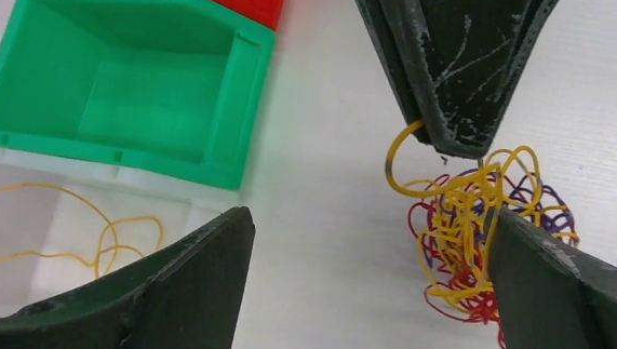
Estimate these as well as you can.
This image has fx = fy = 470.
Pixel (582,57) and pixel (335,10): distance (cm)?
18.8 centimetres

I want to know how far pixel (483,95) is from the camera. Use cm.
8.3 centimetres

How far into the scene is pixel (173,306), counting from the camera (cm)?
9.5 centimetres

From the camera, how far is pixel (386,319) (cm)?
30.4 centimetres

